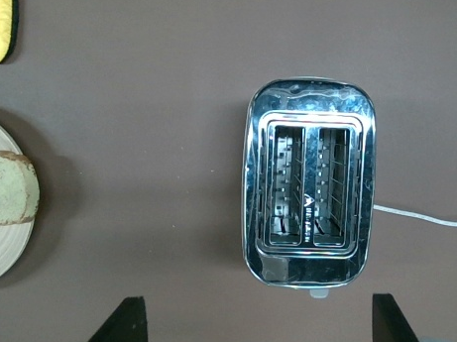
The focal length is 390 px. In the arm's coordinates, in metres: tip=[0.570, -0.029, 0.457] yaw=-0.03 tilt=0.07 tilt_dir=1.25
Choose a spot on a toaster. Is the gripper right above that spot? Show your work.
Toaster: pixel (310, 182)
Going straight down, the gripper lands at: (268, 201)
Error right in the picture ~ 0.049 m
Error up in the picture ~ 0.021 m
Picture right, in the arm's axes = (cos(yaw), sin(yaw)) = (cos(-0.03), sin(-0.03)) = (1.000, -0.030)
Picture up, in the arm's axes = (-sin(yaw), cos(yaw)) = (0.030, 1.000)
Move = error right * picture right + error up * picture up = 0.049 * (1.000, -0.030) + 0.021 * (0.030, 1.000) = (0.050, 0.020) m
Goal = tip + move = (0.570, -0.029) + (0.050, 0.020) = (0.620, -0.009) m
Distance to move = sqrt(0.050**2 + 0.020**2) = 0.054 m
Lined up (within 0.02 m)? 0.054 >= 0.02, so no
